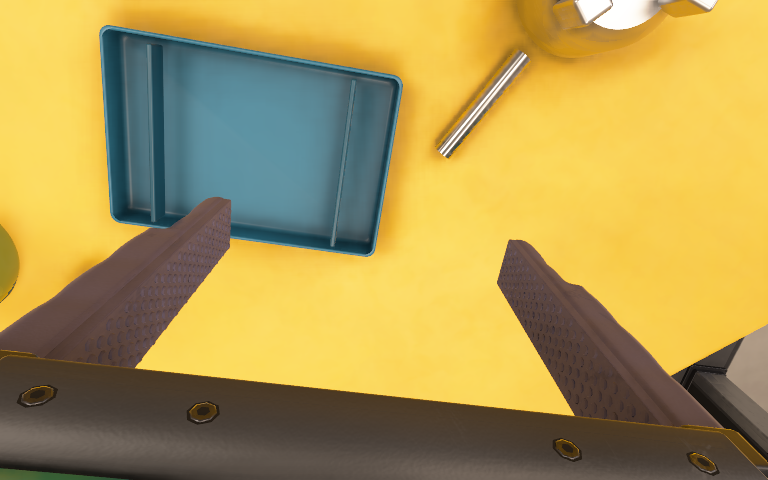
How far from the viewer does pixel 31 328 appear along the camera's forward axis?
9.5 cm

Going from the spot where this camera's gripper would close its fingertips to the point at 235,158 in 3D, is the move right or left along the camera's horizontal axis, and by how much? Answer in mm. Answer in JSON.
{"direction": "left", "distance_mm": 119}

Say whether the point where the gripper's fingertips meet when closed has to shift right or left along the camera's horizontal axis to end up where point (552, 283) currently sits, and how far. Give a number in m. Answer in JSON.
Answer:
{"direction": "right", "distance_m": 0.070}

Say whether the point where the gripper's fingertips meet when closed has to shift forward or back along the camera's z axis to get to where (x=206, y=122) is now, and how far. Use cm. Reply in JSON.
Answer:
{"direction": "forward", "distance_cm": 15.2}

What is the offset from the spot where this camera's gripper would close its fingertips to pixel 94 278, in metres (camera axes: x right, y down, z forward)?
(-0.071, 0.009, -0.091)

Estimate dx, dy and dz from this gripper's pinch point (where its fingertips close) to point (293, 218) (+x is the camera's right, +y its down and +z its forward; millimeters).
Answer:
(-74, -21, 184)

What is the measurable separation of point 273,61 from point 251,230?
0.465ft

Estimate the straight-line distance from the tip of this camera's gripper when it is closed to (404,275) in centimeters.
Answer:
21.7

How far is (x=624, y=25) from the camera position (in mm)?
285

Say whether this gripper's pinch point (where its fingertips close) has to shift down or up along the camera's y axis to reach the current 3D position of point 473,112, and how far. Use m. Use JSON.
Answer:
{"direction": "up", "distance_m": 0.104}

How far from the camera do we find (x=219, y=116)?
0.359 m

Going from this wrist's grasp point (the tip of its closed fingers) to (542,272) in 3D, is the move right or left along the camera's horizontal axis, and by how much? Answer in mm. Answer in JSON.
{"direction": "right", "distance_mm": 70}

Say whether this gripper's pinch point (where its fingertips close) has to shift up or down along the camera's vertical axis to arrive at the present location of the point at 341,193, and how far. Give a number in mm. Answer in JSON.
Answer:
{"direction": "up", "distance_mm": 39}

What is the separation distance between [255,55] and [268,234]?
14.5cm

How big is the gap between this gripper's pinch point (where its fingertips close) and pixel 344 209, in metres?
0.187

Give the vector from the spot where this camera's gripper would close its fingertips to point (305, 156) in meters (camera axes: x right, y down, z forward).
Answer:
(-0.060, -0.072, 0.165)

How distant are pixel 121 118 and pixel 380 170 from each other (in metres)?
0.212

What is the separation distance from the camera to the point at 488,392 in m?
0.475

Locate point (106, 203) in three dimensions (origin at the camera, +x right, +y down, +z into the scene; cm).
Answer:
(-24.3, -3.2, 38.6)

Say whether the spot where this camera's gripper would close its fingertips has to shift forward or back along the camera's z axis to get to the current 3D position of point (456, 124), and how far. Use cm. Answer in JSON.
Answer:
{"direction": "forward", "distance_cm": 15.2}
